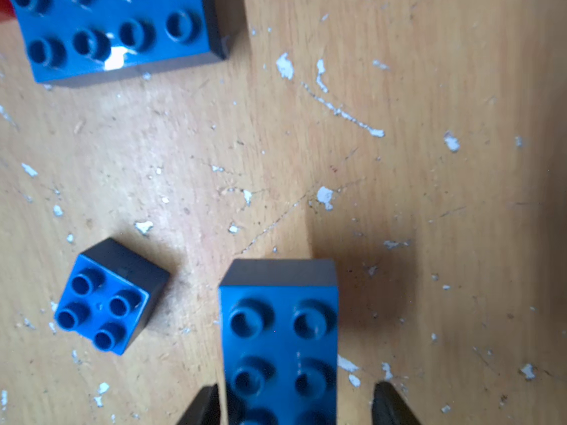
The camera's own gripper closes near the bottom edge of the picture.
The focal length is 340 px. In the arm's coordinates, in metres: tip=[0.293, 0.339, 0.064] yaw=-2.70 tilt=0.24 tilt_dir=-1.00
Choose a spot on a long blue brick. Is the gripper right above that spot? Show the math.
Long blue brick: at (278, 330)
Where the gripper would land: (289, 403)
Error right in the image: about -0.002 m
Error up in the image: about 0.023 m
Image right, in the arm's axes = (cos(yaw), sin(yaw)) = (cos(-2.70), sin(-2.70)) = (-0.904, -0.427)
Image up, in the arm's axes = (-sin(yaw), cos(yaw)) = (0.427, -0.904)
Move = error right * image right + error up * image up = -0.002 * (-0.904, -0.427) + 0.023 * (0.427, -0.904) = (0.012, -0.020) m
Goal = tip + move = (0.293, 0.339) + (0.012, -0.020) = (0.305, 0.319) m
Distance to move = sqrt(0.012^2 + (-0.020)^2) = 0.023 m
Lined up (within 0.02 m)? 0.023 >= 0.02, so no
